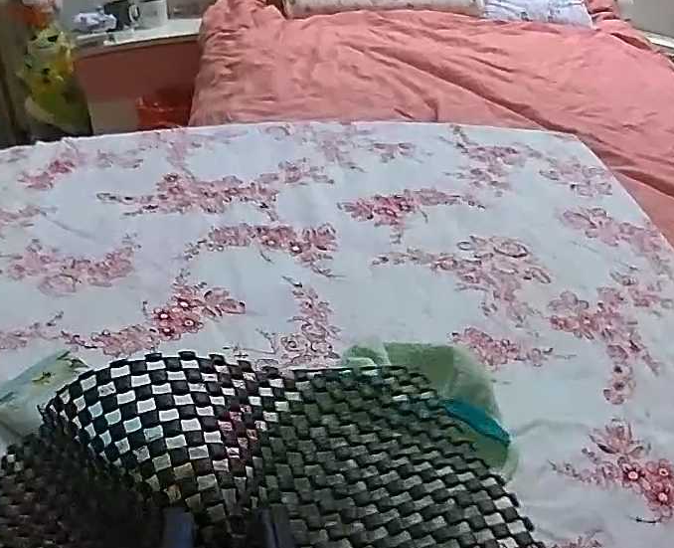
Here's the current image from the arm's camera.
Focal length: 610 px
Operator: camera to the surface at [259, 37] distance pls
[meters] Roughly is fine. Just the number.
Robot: 1.5
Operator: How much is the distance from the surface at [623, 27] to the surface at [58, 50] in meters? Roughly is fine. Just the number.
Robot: 1.9
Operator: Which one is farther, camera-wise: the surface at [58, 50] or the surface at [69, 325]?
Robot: surface at [58, 50]
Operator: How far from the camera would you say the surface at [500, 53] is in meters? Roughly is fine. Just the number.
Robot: 1.5
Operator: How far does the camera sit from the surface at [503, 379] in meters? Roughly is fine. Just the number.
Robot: 0.2
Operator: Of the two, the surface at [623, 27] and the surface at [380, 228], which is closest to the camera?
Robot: surface at [380, 228]
